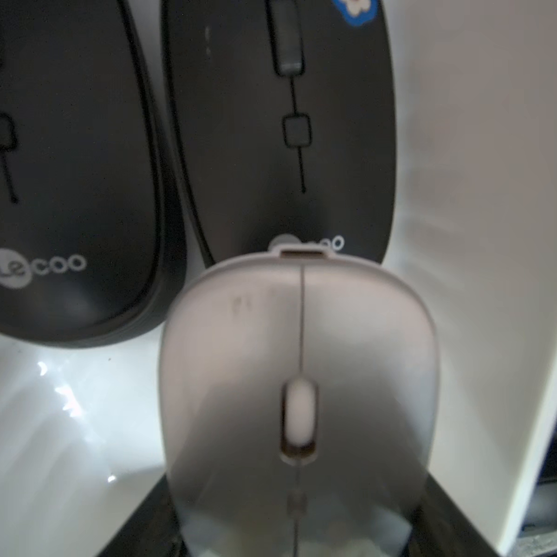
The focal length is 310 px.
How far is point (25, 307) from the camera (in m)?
0.07
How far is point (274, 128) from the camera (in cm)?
7.4
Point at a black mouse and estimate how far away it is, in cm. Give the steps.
Location: (281, 84)
Endpoints: (174, 132), (395, 129)
Size in the image = sqrt((395 - 174)^2 + (132 - 129)^2) = 221 px
Physical size ≈ 5.4 cm
Distance = focal length * physical size / size in the image = 310 * 5.4 / 221 = 7.6 cm
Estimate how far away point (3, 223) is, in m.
0.07
